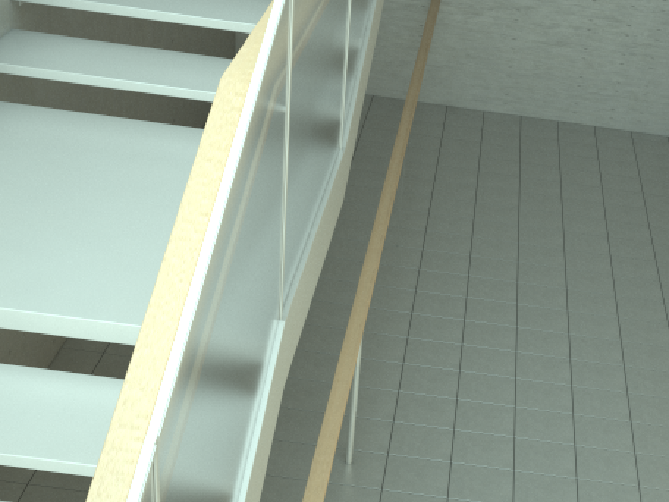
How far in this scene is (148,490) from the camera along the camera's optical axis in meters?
2.28

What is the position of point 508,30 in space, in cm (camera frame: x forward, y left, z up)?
(1114, -147, 178)

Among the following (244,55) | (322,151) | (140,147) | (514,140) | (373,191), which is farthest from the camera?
(514,140)

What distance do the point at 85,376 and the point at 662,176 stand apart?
7.31 m

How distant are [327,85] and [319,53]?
35cm

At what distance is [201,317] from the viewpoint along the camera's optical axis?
105 inches

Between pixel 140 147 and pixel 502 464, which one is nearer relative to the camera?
pixel 140 147

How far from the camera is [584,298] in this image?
814 cm

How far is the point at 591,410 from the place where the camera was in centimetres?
683

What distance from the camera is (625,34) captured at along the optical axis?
11011 millimetres

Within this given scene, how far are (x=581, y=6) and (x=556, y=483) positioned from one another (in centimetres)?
583

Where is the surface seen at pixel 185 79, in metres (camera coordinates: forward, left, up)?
(5.66, 0.61, 0.68)

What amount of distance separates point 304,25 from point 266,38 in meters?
0.63

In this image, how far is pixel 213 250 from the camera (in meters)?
2.68

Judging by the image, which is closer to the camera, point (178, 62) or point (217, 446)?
point (217, 446)

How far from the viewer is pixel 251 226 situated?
3206mm

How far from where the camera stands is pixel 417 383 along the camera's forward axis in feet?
22.8

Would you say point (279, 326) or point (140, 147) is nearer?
point (279, 326)

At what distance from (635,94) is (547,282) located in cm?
345

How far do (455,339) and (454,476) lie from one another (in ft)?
4.81

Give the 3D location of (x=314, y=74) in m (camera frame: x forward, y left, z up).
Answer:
(4.20, 0.05, 0.53)

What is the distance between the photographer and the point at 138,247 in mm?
4463

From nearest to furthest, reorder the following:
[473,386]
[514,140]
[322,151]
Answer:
[322,151] → [473,386] → [514,140]
